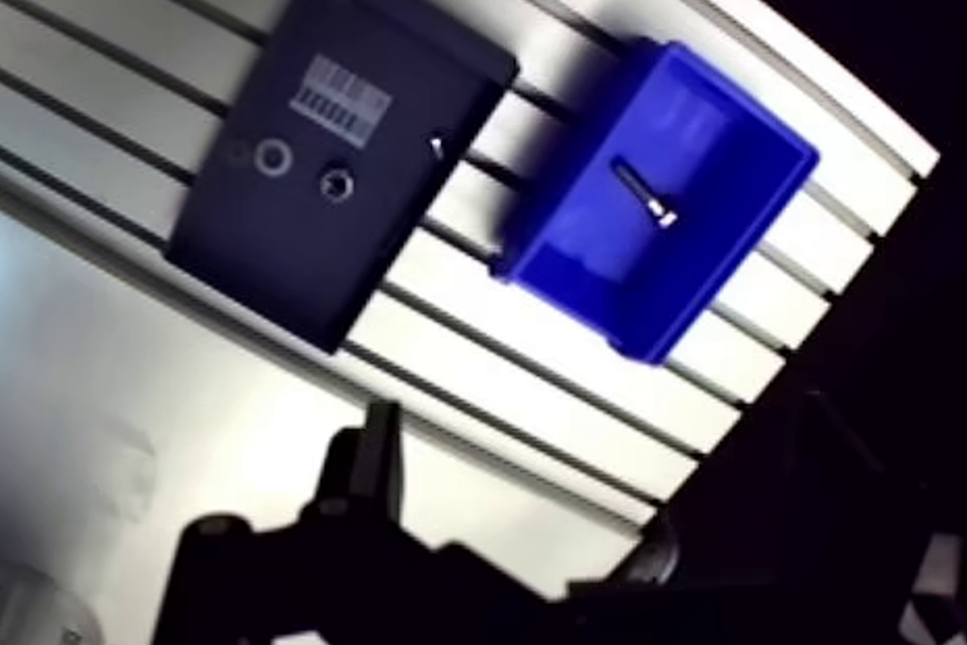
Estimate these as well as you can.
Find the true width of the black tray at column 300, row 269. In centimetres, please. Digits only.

12.9

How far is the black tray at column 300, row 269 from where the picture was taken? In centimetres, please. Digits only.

49.2

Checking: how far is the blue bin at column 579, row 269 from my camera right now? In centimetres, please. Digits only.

48.4

